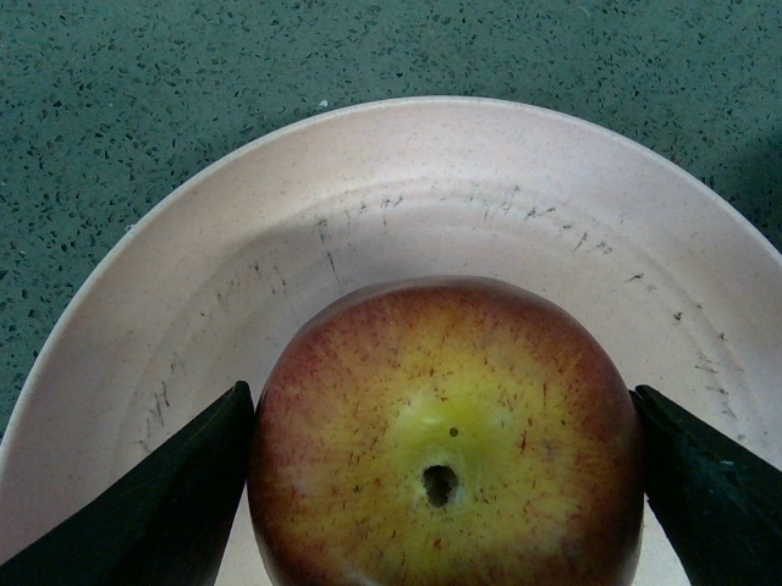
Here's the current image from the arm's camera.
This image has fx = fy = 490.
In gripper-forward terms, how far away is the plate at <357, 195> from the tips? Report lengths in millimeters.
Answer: 69 millimeters
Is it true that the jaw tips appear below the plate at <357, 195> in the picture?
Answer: yes
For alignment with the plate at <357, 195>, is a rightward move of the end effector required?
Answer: no
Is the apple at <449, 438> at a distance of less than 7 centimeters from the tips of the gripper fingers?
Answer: yes
